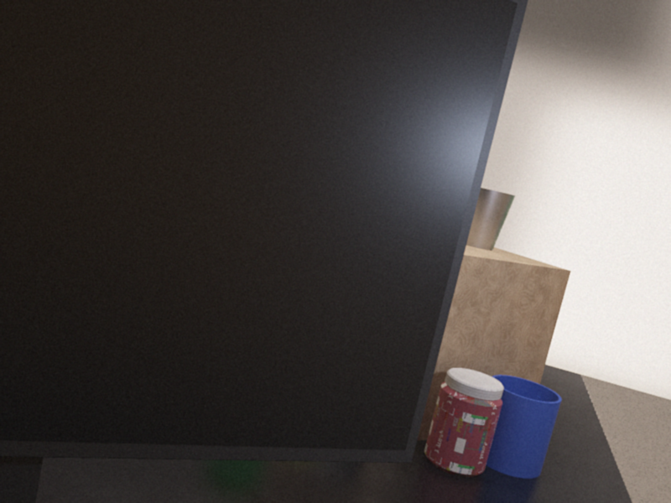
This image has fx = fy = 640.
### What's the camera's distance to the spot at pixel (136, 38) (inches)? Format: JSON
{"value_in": 15.1}

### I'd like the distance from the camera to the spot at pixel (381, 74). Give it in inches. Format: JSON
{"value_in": 17.6}

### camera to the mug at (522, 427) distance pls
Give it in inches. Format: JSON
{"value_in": 30.8}

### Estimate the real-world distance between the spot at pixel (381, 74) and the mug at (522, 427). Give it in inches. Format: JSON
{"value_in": 20.4}

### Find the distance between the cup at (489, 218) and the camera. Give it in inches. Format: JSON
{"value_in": 37.2}

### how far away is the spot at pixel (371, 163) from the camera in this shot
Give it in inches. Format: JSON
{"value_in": 18.1}

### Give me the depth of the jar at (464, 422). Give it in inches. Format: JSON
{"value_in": 29.3}

